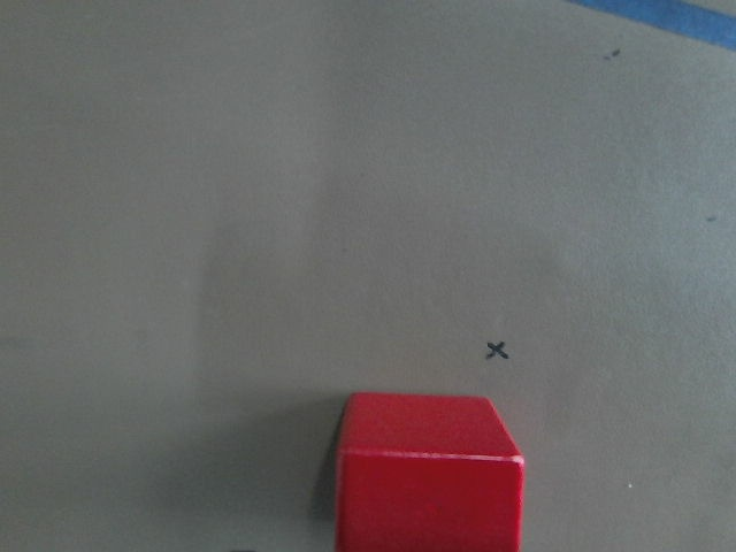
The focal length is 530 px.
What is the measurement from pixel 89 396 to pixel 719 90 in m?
0.243

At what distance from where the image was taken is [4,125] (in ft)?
0.605

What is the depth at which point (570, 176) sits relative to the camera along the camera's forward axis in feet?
0.591

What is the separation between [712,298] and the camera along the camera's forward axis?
183mm

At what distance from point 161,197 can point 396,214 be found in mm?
82

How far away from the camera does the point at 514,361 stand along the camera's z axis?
0.186m

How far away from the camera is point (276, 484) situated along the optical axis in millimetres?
193

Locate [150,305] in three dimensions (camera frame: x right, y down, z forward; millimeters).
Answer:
(-78, 11, 188)

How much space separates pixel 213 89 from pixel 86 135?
0.047 meters

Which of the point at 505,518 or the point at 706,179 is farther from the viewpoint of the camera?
the point at 706,179

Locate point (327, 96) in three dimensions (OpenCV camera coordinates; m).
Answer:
(-0.014, -0.060, 0.180)

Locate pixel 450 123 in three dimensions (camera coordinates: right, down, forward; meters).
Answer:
(0.027, -0.051, 0.180)

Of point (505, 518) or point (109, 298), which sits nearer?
point (505, 518)

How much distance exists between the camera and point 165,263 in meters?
0.187

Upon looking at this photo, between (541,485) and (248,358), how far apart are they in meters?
0.114

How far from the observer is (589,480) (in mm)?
190

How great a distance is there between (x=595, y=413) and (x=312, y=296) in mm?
108

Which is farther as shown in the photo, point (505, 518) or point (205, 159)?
point (205, 159)

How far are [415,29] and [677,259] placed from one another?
11.8 cm

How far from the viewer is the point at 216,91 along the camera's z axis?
0.595 ft

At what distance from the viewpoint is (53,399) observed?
193 millimetres
